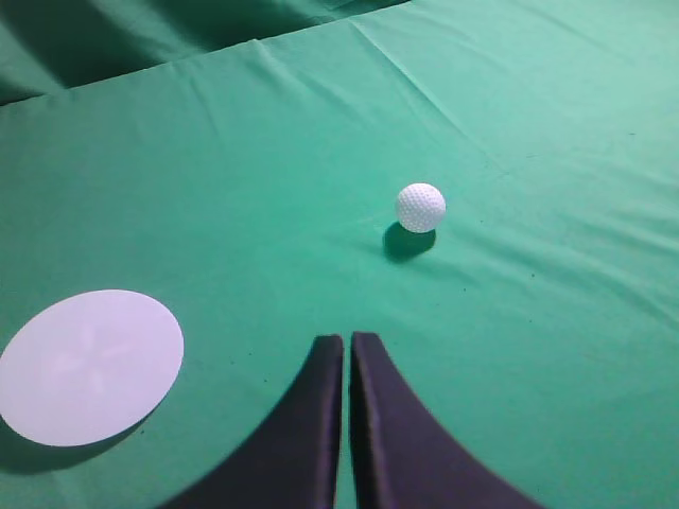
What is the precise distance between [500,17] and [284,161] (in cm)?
38.0

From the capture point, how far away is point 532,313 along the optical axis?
37.1 cm

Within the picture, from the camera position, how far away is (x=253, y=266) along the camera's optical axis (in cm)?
41.8

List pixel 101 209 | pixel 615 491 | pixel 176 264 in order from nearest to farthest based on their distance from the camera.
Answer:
pixel 615 491, pixel 176 264, pixel 101 209

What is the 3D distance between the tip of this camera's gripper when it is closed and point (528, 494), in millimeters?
228

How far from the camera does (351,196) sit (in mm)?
466

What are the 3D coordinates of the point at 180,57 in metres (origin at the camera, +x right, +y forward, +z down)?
(-0.204, 0.674, -0.230)

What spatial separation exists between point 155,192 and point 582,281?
0.372m

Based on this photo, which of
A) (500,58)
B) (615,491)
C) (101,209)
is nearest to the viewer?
(615,491)

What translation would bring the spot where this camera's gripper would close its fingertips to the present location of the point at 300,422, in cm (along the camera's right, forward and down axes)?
(-0.8, -4.0, -0.3)

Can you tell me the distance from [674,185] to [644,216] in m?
0.054

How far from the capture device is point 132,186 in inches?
19.52

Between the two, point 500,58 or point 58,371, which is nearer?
point 58,371

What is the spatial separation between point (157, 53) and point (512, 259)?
20.25 inches

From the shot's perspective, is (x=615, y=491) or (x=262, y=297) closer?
(x=615, y=491)

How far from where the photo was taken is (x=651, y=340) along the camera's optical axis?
35.1cm

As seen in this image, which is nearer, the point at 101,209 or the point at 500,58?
the point at 101,209

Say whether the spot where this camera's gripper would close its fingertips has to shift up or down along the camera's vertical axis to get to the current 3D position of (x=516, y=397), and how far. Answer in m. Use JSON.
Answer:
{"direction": "down", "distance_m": 0.069}

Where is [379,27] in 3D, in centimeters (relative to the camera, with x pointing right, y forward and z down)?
(5.2, 68.8, -27.6)

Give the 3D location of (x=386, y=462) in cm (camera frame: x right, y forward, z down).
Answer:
(0.6, 7.0, 3.0)

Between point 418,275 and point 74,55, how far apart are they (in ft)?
1.661

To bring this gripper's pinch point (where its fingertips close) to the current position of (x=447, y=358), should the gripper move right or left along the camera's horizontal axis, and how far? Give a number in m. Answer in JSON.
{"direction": "right", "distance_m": 0.070}

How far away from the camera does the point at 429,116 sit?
54.3 centimetres

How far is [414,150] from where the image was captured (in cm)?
50.6

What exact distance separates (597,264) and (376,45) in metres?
0.396

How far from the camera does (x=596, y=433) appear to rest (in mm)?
311

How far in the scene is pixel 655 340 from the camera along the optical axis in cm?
35.1
